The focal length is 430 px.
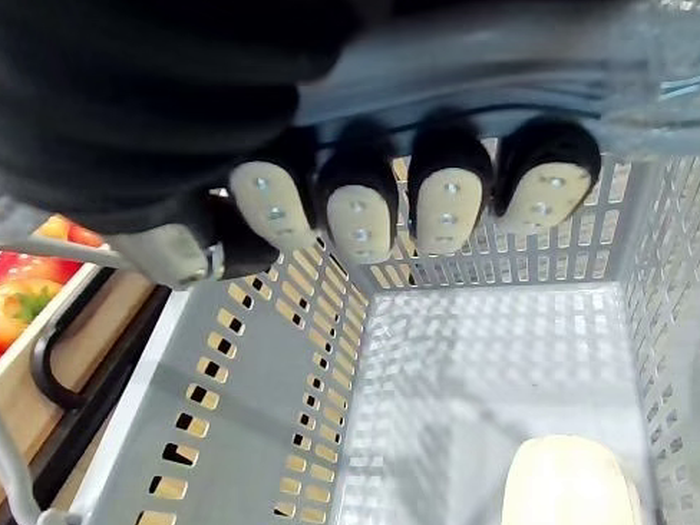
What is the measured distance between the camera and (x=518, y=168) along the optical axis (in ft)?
0.259

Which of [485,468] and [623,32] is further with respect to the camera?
[485,468]

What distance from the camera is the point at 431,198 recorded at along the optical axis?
0.083m

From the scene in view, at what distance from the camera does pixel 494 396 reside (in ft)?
1.043

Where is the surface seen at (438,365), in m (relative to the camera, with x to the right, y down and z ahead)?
(0.071, 0.083, 0.346)

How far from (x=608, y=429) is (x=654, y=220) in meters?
0.139

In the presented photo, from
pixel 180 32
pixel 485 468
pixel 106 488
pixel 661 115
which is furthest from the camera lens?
pixel 485 468

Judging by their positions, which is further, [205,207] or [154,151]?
[205,207]

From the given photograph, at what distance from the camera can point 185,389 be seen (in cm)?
20.4

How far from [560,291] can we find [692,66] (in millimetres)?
305

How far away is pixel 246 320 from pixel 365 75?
0.200 m

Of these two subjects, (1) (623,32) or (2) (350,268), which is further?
(2) (350,268)

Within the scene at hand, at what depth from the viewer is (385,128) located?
0.080 meters

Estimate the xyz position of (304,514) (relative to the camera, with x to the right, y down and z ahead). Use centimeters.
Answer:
(-2.9, 16.3, 28.1)

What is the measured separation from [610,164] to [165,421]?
26.7 centimetres

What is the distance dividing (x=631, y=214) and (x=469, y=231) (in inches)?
9.17

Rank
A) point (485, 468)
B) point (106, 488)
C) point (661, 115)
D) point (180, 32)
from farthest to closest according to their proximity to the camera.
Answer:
point (485, 468), point (106, 488), point (661, 115), point (180, 32)

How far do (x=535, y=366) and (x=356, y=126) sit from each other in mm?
293

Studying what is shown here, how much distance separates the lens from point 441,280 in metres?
0.374

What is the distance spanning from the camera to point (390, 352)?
36.9cm

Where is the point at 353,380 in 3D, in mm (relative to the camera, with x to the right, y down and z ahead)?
(3, 99, 363)

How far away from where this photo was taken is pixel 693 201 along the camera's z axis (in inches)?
6.50

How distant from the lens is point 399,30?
0.216 feet
